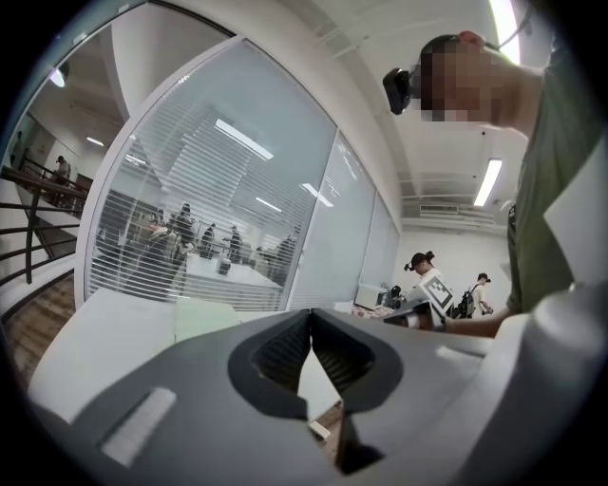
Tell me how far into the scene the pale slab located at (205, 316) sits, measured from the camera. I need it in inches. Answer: 15.5
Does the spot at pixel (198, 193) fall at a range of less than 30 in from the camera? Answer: yes
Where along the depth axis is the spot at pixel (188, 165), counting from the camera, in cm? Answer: 45.5
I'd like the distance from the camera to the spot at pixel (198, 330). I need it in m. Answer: 0.307
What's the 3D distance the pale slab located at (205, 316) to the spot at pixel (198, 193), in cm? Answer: 48.5
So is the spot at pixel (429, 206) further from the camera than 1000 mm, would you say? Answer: yes
